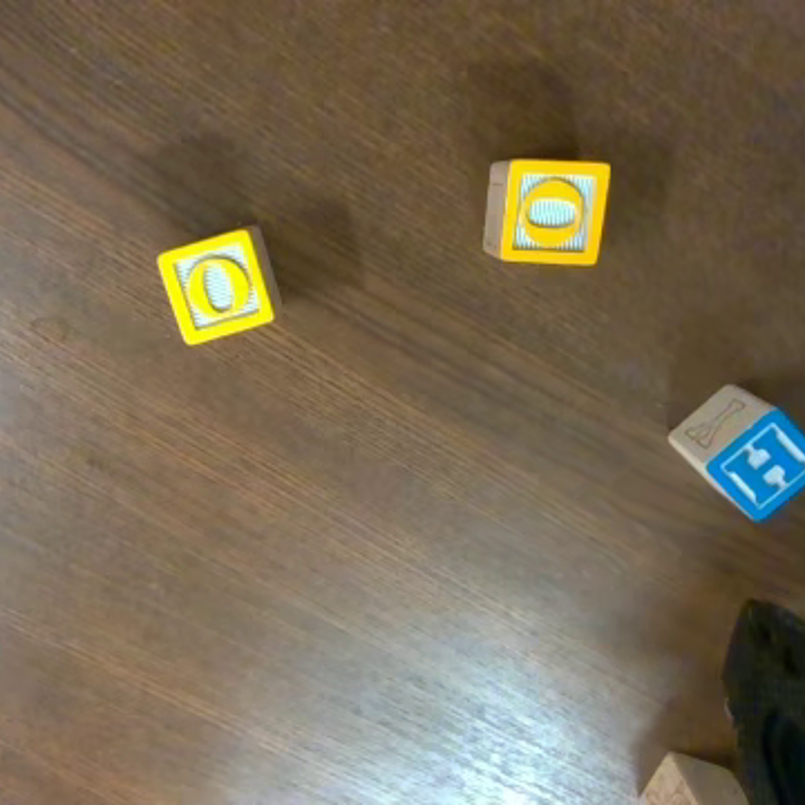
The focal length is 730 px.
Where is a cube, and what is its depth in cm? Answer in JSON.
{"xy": [739, 439], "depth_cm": 23.8}
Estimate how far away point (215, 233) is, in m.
0.255
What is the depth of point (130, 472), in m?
0.282
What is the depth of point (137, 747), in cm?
31.9
